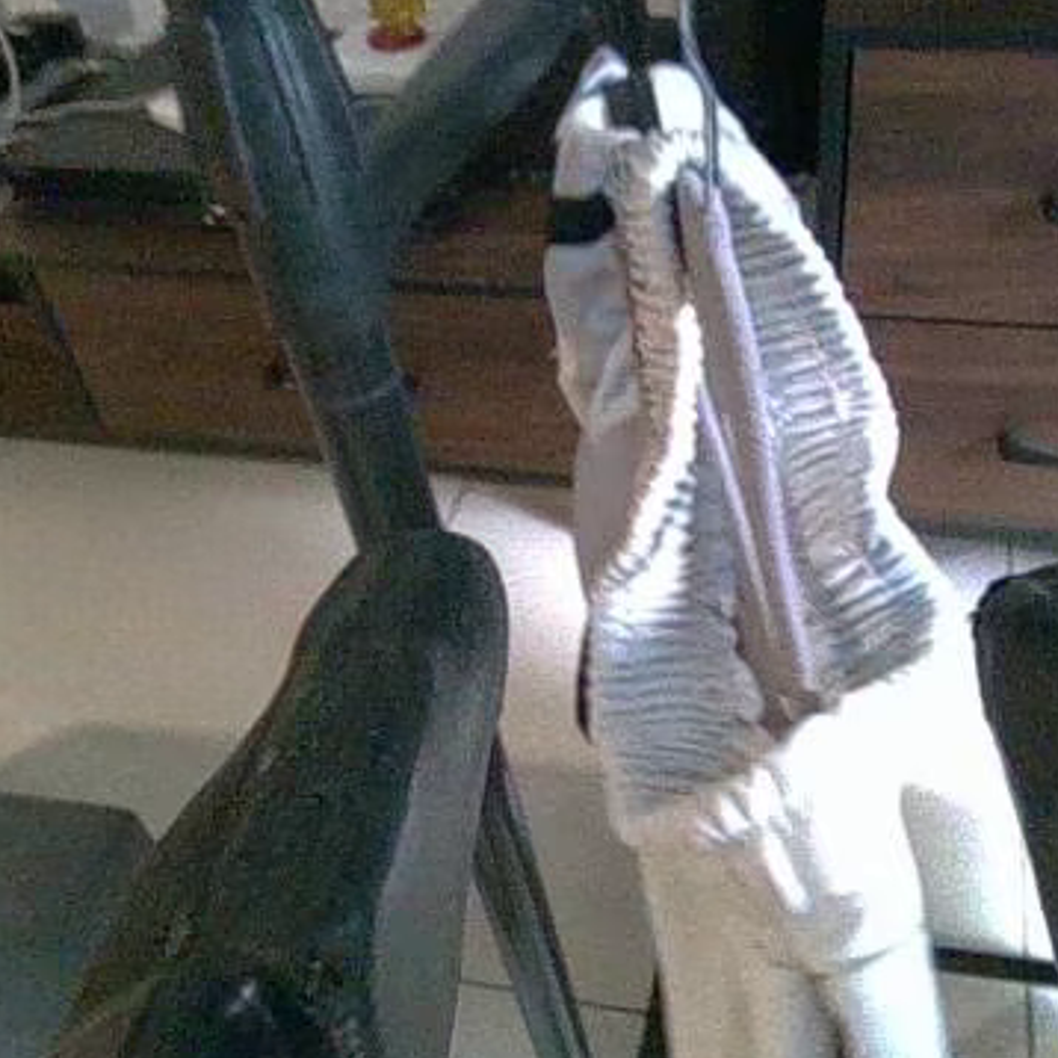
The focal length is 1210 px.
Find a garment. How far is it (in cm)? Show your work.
Pixel: (760, 817)
Edge pixels: (590, 640), (954, 606)
Span in the image = sqrt((954 - 590)**2 + (640 - 606)**2) = 366 px
True span ~ 8.6 cm
Depth = focal length * true span / span in the image = 1210 * 8.6 / 366 = 28.4 cm
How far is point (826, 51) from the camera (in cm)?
80.4
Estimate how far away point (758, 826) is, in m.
0.269
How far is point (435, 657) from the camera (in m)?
0.079
